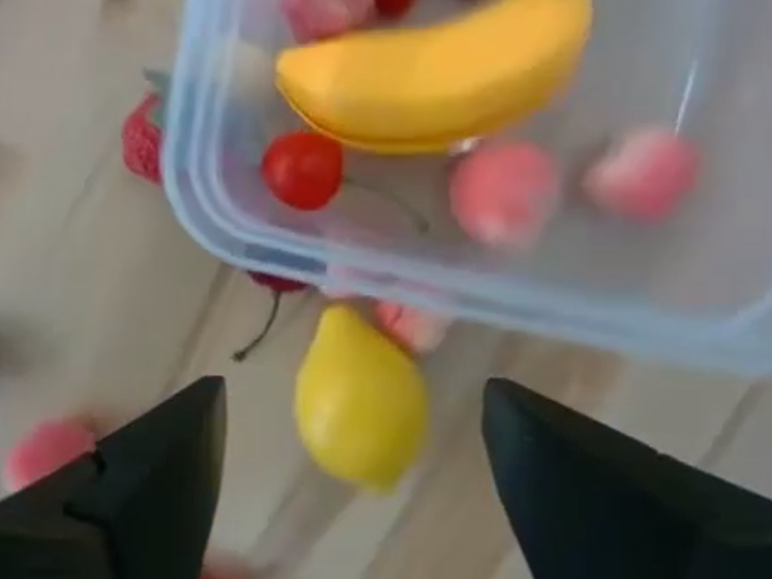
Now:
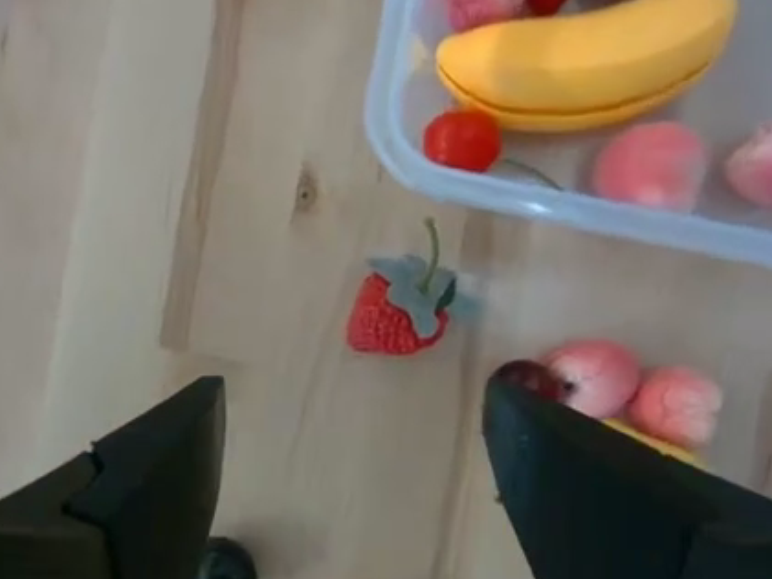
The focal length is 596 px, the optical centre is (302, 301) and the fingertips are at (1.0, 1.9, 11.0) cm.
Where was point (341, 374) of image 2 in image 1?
[115, 194]
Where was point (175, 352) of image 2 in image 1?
out of view
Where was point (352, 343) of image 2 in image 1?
[127, 163]
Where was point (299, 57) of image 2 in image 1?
out of view
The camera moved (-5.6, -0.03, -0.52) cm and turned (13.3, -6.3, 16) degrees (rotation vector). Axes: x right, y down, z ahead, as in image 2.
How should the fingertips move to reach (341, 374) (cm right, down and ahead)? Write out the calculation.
In image 1: (115, 194)
Lens distortion: small
Without the rotation = (115, 194) rotated by (-13.3, 6.3, -16) degrees = (183, 378)
Parallax in x = 183 − 341 = -158 px
Pixels from centre = 183 − 302 = -119 px
Depth = (focal length × move right − pixels from centre × move ahead) / parallax = (596 × (-5.6) − (-119) × (-0.52)) / (-158) = (-3337.6 − 61.88) / (-158) = -3399.48 / (-158) = 21.5 cm
Right of the camera = (x − centre x) × depth / focal length = (341 − 302) × 21.5 / 596 = 1.4 cm
Down from the camera = (y − centre y) × depth / focal length = (374 − 301) × 21.5 / 596 = 2.6 cm
From the fingertips = (right, down, depth) − fingertips = (1.4, 2.6, 21.5) − (1.0, 1.9, 11.0) = (0.4, 0.7, 10.5) cm
If I closed now, would that point be between the fingertips? no
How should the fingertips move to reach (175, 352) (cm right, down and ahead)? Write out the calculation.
In image 1: out of view, so can't triangulate
Depth ≈ 22.0 cm
Right of the camera = (x − centre x) × depth / focal length = (175 − 302) × 22.0 / 596 = -4.7 cm
Down from the camera = (y − centre y) × depth / focal length = (352 − 301) × 22.0 / 596 = 1.9 cm
From the fingertips = (right, down, depth) − fingertips = (-4.7, 1.9, 22.0) − (1.0, 1.9, 11.0) = (-5.7, 0.0, 11.0) cm
If I closed now, would that point be between the fingertips? no
